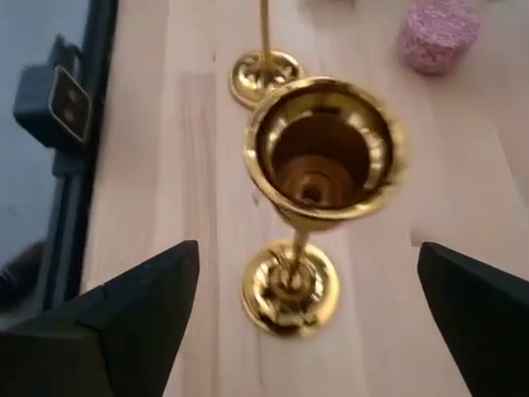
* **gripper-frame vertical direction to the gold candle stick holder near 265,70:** Up
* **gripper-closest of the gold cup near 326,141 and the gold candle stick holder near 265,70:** The gold cup
